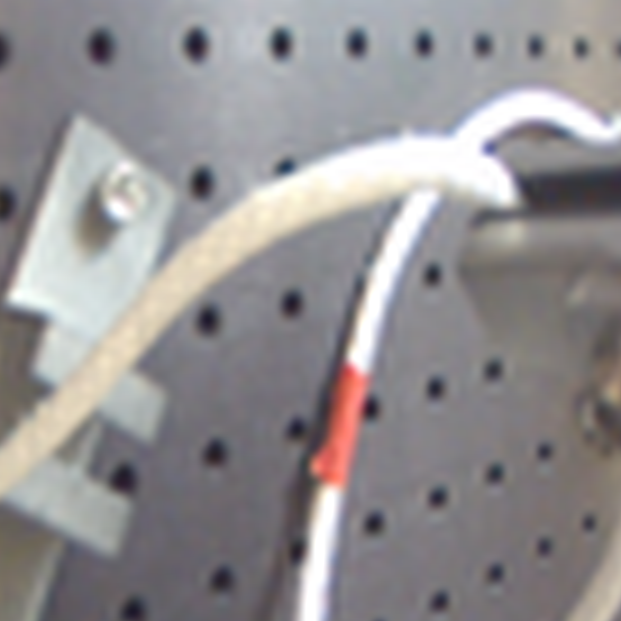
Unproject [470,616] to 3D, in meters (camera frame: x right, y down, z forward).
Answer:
(0.050, 0.072, 0.294)

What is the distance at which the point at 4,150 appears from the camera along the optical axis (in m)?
0.196

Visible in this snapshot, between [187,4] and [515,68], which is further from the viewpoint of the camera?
[515,68]

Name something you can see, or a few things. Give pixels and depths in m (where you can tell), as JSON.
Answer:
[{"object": "bracket", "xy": [86, 232], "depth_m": 0.205}, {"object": "cable", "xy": [397, 178]}]

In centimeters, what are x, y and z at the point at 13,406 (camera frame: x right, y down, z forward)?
(-6.2, 1.5, 19.5)

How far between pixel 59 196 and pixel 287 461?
82 millimetres

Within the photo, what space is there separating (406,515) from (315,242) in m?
0.068

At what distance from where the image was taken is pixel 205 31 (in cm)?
22.5

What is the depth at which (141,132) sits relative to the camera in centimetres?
21.6

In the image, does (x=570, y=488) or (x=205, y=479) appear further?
(x=570, y=488)

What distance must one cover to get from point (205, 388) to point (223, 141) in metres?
0.045

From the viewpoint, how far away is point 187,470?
229 millimetres

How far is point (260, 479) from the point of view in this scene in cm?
24.2

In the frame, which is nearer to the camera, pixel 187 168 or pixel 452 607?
pixel 187 168

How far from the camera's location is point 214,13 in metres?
0.225

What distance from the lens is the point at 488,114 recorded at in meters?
0.279

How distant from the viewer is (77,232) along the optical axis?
20.4cm

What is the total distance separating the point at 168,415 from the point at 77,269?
37 mm
